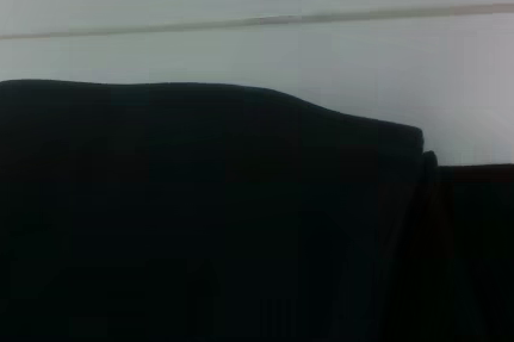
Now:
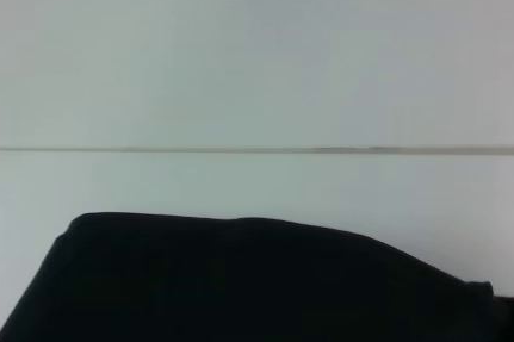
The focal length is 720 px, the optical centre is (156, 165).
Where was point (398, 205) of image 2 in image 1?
[343, 76]
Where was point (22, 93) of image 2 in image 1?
out of view
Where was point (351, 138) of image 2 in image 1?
[290, 6]
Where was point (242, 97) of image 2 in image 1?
out of view
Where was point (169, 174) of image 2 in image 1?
[95, 58]
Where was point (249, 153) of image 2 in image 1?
[181, 29]
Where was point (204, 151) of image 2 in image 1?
[132, 30]
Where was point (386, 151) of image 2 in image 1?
[329, 18]
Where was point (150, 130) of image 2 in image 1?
[72, 10]
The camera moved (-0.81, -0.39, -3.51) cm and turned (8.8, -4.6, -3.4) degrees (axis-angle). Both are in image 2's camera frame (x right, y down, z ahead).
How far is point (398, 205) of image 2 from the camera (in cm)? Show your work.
In image 1: (343, 76)
Lens distortion: small
Without the rotation = (343, 76) rotated by (-8.8, 4.6, 3.4) degrees = (407, 199)
Disparity in x = 407 - 398 = 9 px, too small to triangulate
Depth by eye ≈ 34.5 cm
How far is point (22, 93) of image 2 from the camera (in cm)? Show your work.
In image 1: out of view, so can't triangulate
Depth by eye ≈ 63.6 cm
